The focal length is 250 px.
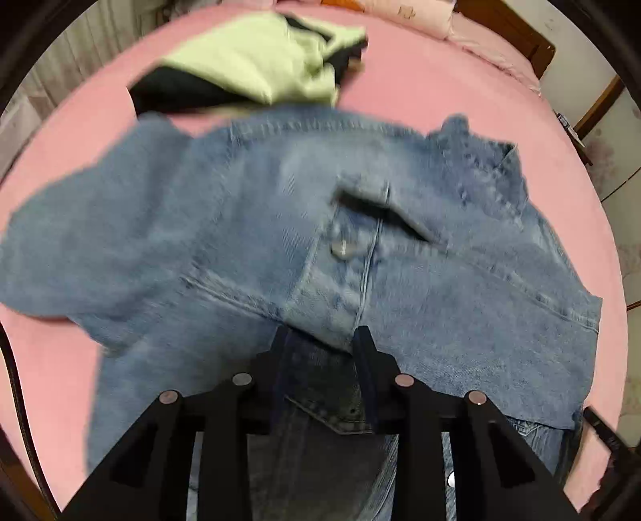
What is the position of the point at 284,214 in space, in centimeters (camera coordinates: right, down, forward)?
(-2.2, -3.5, 15.0)

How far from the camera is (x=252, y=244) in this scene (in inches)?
5.51

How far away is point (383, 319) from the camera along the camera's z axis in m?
0.13

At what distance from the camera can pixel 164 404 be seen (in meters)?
0.06

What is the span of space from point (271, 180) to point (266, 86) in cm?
12.8

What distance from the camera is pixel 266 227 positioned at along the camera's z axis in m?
0.14

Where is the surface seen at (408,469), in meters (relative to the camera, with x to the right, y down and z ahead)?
(0.021, 0.047, 0.042)

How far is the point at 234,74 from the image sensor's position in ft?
0.63

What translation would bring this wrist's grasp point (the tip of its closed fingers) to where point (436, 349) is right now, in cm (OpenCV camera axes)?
(6.9, 1.1, -0.1)

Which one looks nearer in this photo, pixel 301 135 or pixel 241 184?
pixel 241 184

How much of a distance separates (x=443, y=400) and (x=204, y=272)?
0.423 ft

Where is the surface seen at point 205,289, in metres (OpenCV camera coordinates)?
(-0.062, 0.010, 0.126)

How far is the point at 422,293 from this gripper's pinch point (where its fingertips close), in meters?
0.07

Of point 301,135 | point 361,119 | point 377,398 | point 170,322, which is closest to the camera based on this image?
point 377,398

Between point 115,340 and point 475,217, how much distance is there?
268 millimetres

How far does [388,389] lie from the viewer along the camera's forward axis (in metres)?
0.07

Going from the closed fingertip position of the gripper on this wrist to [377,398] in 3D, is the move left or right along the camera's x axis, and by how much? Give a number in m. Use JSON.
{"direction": "right", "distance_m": 0.019}

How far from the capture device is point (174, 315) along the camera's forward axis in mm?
115

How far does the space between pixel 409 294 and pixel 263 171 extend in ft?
0.40

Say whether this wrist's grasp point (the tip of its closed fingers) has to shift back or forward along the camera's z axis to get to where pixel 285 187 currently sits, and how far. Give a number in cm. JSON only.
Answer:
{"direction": "forward", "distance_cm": 2.5}

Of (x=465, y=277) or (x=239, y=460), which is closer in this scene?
(x=239, y=460)

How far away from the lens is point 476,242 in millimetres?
167

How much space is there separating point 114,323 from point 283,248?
10.8cm

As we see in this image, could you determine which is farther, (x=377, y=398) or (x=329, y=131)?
(x=329, y=131)

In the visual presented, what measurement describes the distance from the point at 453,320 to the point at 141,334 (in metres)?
0.18

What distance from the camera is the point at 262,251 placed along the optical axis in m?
0.14

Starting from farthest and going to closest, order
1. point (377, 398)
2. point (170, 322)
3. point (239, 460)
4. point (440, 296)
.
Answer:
point (440, 296), point (170, 322), point (377, 398), point (239, 460)
